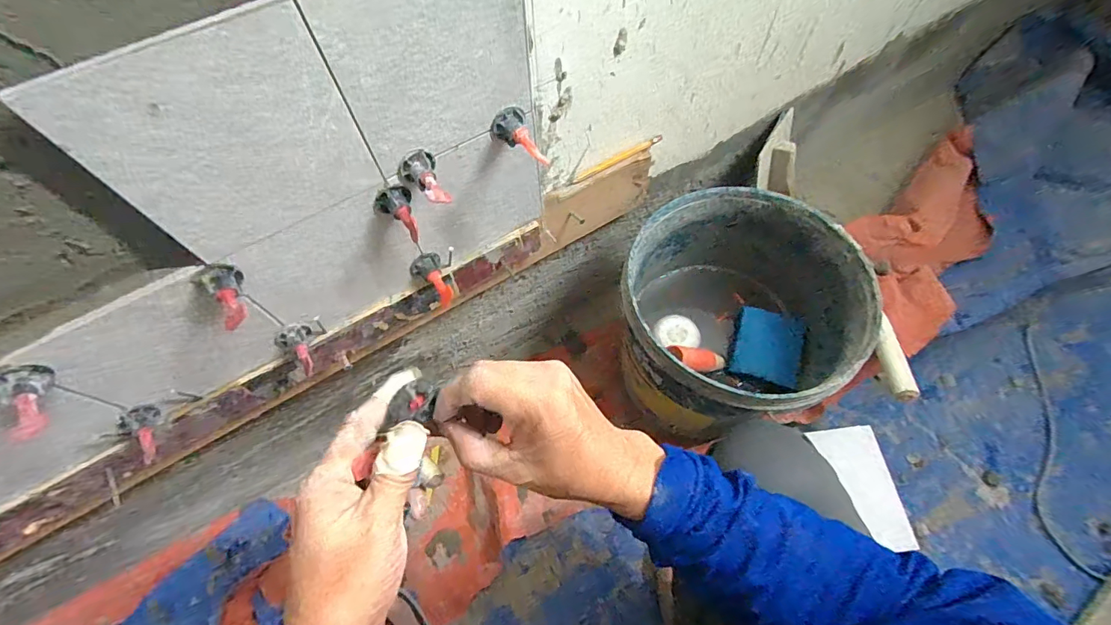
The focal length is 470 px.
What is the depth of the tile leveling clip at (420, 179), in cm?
39.0
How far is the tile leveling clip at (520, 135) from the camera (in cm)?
40.7
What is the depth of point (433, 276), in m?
0.481
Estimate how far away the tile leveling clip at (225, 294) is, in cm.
36.4
